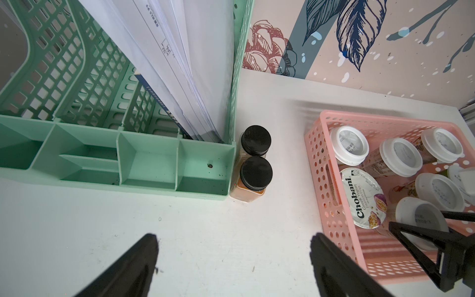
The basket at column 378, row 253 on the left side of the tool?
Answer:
Nope.
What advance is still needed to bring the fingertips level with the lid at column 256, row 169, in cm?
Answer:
12.3 cm.
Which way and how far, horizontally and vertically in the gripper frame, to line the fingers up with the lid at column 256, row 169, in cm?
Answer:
2.9 cm to the right / 4.0 cm down.
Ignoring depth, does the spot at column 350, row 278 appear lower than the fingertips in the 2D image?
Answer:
Yep.
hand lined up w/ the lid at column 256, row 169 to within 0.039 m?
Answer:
Nope.
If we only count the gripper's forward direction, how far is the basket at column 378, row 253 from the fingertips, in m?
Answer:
0.128 m.
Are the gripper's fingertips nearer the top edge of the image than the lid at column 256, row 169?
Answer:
Nope.
